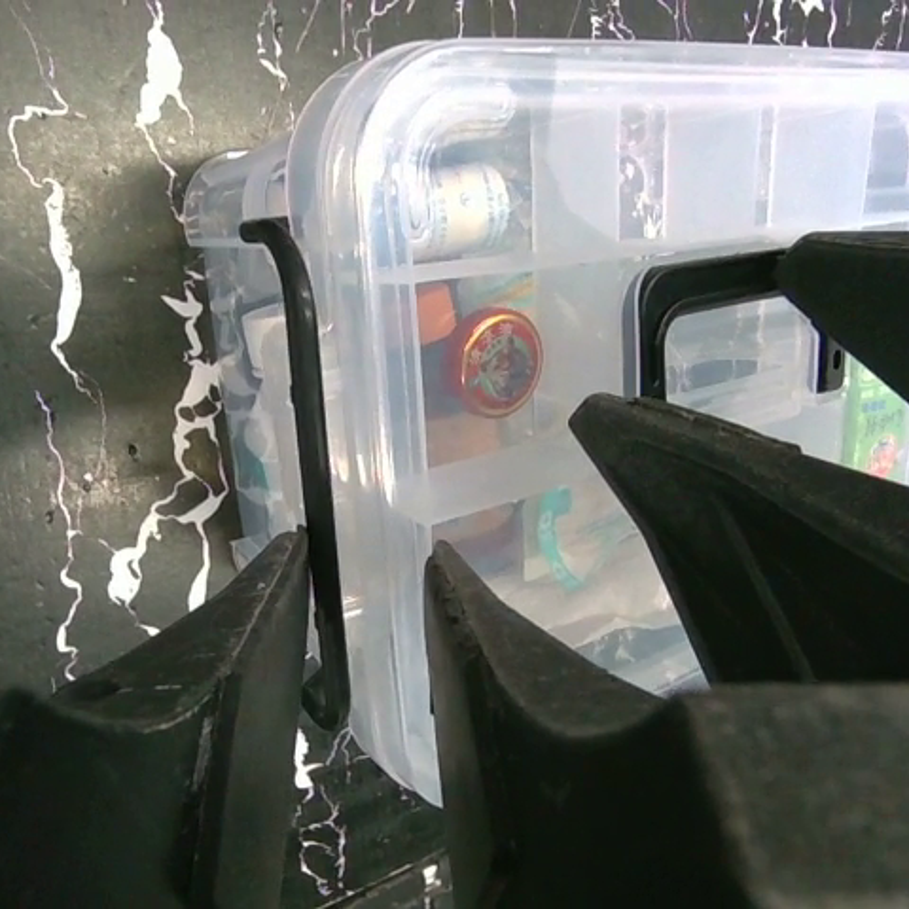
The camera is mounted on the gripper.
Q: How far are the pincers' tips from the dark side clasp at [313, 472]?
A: Roughly 2.1 cm.
